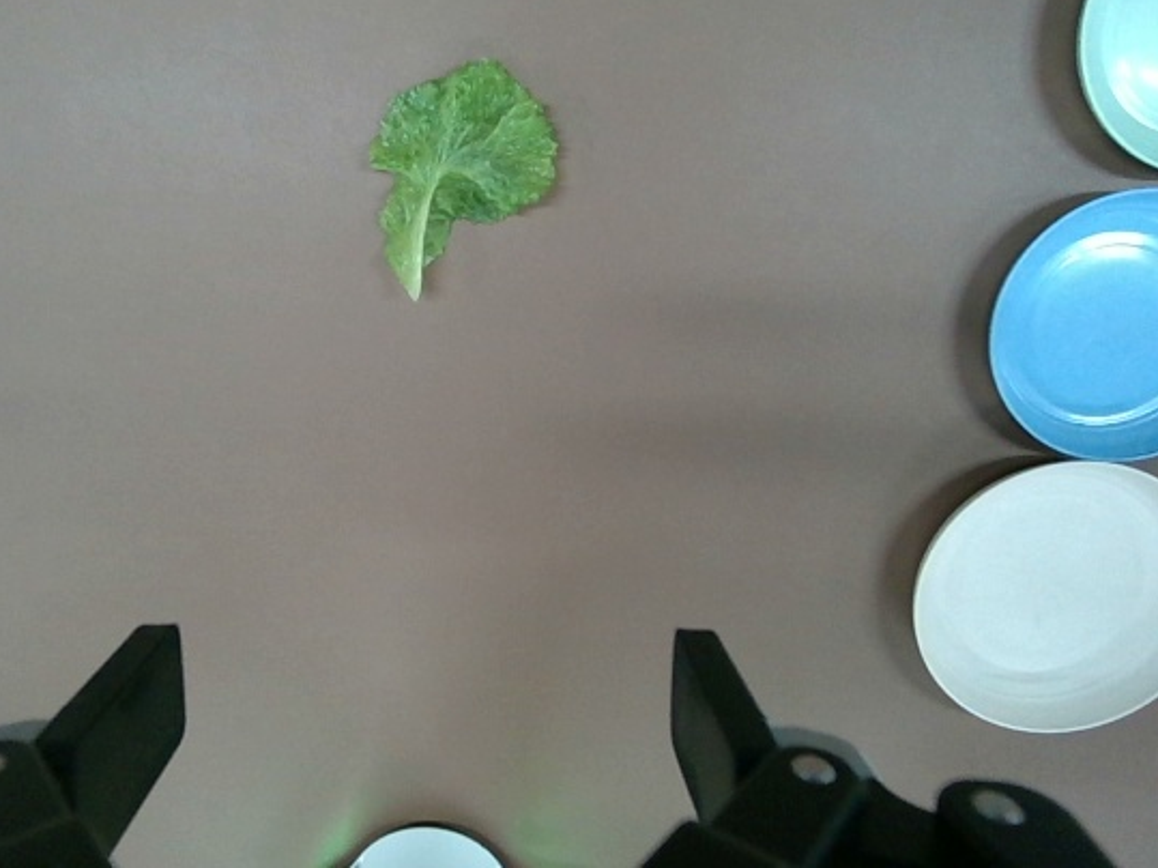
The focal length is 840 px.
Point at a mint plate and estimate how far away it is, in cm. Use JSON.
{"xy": [1126, 35], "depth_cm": 56.0}
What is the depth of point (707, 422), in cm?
64.2
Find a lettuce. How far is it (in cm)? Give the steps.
Pixel: (460, 166)
Endpoints: (378, 220), (533, 97)
Span in the image = sqrt((533 - 378)^2 + (220 - 97)^2) = 198 px
Actual span: about 14.2 cm
Distance from the camera = focal length * actual span / span in the image = 840 * 14.2 / 198 = 60.2 cm
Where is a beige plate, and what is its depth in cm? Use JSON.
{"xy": [1036, 594], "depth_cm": 65.1}
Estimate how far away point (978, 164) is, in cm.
59.5
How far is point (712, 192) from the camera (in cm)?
60.6
